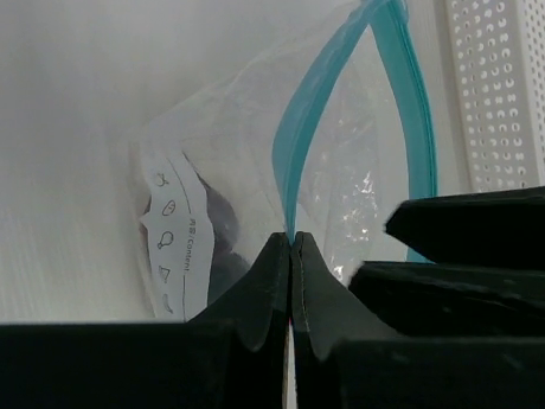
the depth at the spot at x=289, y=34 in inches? 12.9 in.
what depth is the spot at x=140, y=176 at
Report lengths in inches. 11.1 in.
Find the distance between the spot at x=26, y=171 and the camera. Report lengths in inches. 10.0 in.
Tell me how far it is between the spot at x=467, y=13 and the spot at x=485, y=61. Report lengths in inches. 1.7 in.
